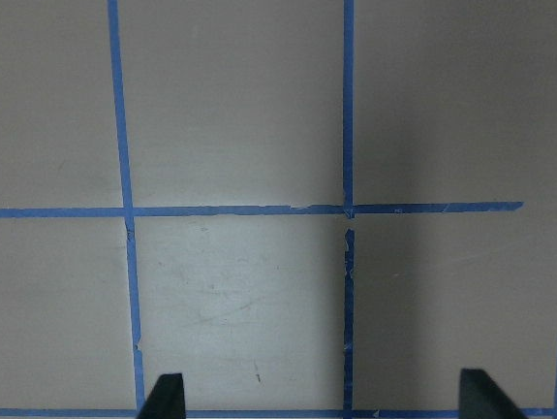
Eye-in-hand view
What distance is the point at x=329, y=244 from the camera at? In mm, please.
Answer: Roughly 493 millimetres.
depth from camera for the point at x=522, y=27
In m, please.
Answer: Roughly 0.456 metres.
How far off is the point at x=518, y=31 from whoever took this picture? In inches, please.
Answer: Roughly 18.0 inches.
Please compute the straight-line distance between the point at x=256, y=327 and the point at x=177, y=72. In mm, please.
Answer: Roughly 291 millimetres.
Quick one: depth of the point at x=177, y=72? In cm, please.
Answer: Roughly 47.4 centimetres.
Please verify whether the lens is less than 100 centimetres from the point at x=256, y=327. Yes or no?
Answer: Yes.
